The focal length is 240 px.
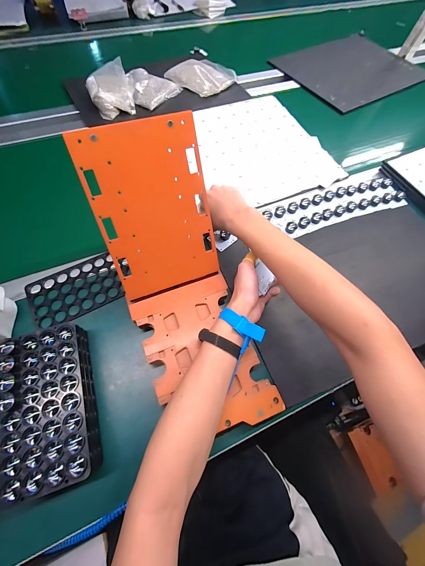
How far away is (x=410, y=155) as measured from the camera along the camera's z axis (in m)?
0.617

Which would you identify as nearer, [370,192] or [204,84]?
[370,192]

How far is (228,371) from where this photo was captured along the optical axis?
1.048 feet

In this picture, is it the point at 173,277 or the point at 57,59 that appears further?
the point at 57,59

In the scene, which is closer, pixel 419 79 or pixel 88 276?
pixel 88 276

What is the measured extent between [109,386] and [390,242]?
23.29 inches

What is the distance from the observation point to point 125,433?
1.110ft

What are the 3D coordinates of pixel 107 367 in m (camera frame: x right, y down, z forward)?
(-0.169, 0.135, 0.367)

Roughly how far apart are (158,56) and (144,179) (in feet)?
3.575

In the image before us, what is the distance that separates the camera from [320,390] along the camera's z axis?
14.88 inches

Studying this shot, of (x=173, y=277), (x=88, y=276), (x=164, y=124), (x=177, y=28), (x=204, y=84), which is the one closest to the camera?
(x=164, y=124)

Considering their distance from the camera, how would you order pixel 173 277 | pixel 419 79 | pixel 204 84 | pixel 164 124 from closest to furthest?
pixel 164 124 → pixel 173 277 → pixel 204 84 → pixel 419 79

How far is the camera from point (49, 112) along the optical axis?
647 mm

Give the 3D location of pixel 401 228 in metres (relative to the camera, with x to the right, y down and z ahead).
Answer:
(0.401, -0.115, 0.526)

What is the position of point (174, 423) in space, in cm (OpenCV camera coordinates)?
(-4.4, 16.0, 26.6)

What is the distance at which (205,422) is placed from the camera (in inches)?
11.10

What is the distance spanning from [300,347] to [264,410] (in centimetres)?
12.6

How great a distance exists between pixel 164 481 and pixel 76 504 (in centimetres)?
15.7

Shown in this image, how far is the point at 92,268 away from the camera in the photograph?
43.4cm

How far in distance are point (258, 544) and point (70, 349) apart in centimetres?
45.3

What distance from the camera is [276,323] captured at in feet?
1.406

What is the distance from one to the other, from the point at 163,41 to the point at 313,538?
5.274 feet

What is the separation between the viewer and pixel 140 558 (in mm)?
204
